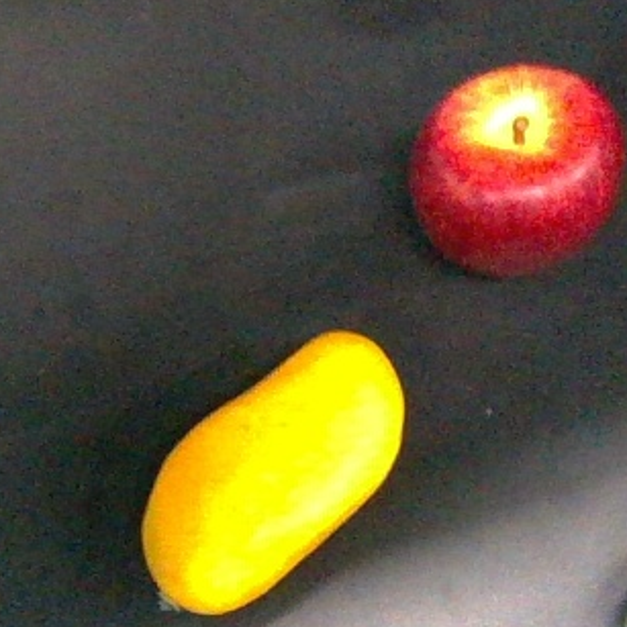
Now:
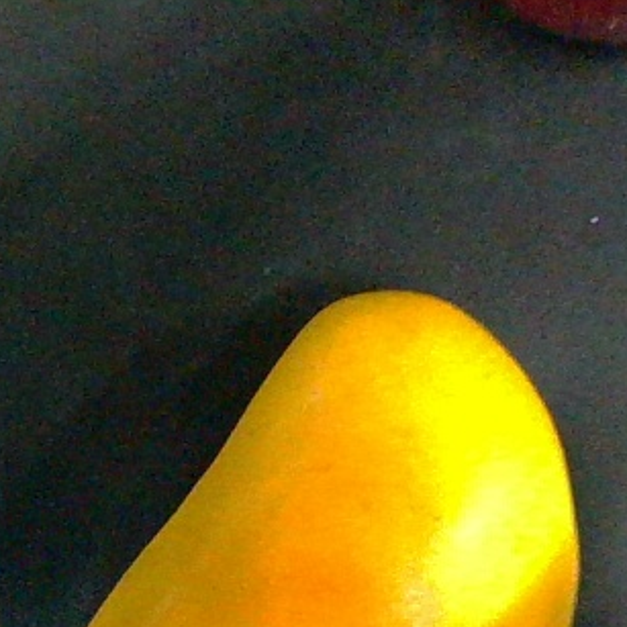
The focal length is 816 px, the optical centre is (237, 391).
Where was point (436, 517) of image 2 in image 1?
[345, 398]
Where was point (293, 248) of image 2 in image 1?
[318, 323]
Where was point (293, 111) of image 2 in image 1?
[333, 266]
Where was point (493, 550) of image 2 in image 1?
[362, 414]
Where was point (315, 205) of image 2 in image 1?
[332, 307]
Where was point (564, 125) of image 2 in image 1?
[448, 301]
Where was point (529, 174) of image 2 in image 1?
[428, 317]
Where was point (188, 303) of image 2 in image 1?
[264, 335]
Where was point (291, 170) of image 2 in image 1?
[326, 291]
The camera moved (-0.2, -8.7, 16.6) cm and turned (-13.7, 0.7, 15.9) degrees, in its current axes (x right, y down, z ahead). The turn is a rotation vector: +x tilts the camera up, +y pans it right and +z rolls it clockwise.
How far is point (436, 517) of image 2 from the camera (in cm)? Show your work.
In image 1: (345, 398)
Lens distortion: small
With the camera's turn undone = (345, 398) rotated by (13.7, -0.7, -15.9) degrees = (308, 172)
Shift in y = 172 - 517 = -345 px
Pixels from centre = 172 - 391 = -219 px
Depth = (focal length * move down - pixels from centre * move ahead) / shift = (816 * (-8.7) - (-219) * 16.6) / (-345) = (-7099.2 - (-3635.4)) / (-345) = -3463.8 / (-345) = 10.0 cm
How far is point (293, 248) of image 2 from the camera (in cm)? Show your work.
In image 1: (318, 323)
Lens distortion: small
With the camera's turn undone = (318, 323) rotated by (13.7, -0.7, -15.9) degrees = (261, 102)
Shift in y = 102 - 248 = -146 px
Pixels from centre = 102 - 391 = -289 px
Depth = (focal length * move down - pixels from centre * move ahead) / shift = (816 * (-8.7) - (-289) * 16.6) / (-146) = (-7099.2 - (-4797.4)) / (-146) = -2301.8 / (-146) = 15.8 cm
